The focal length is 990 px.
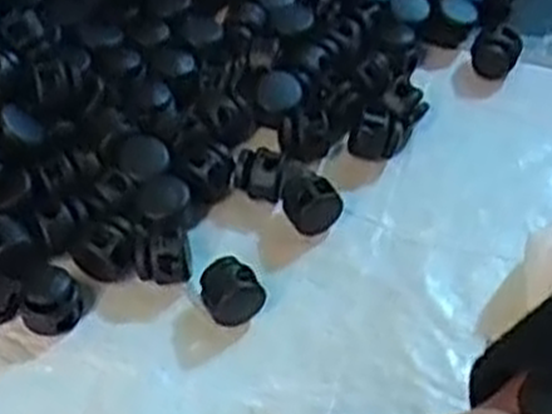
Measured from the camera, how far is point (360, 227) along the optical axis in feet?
1.02

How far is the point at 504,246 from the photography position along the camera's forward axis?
11.99 inches

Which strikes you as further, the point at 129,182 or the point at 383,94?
the point at 383,94

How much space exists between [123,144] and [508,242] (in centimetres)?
12.3

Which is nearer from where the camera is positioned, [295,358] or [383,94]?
[295,358]

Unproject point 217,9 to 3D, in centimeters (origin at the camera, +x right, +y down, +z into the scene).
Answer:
(-2.1, -7.1, 35.7)

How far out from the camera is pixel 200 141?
1.020 ft

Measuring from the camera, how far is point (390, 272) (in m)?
0.30

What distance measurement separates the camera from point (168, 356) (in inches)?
10.97

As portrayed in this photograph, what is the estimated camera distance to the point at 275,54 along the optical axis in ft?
1.11

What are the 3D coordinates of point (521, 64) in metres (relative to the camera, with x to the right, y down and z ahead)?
(0.090, -0.052, 0.358)

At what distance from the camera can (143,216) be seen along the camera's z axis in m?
0.29

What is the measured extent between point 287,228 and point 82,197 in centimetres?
6.3

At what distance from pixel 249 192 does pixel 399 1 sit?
0.330ft

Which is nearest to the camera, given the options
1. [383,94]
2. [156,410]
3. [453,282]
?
[156,410]

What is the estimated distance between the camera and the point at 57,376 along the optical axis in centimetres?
27.5

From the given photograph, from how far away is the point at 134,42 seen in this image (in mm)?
341

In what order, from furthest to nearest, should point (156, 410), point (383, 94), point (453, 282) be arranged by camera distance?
point (383, 94) → point (453, 282) → point (156, 410)

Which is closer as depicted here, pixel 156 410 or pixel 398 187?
pixel 156 410

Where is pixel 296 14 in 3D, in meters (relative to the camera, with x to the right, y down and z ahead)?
(0.007, -0.069, 0.351)

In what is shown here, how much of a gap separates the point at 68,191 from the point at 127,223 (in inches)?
0.90

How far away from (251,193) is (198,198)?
0.02 m
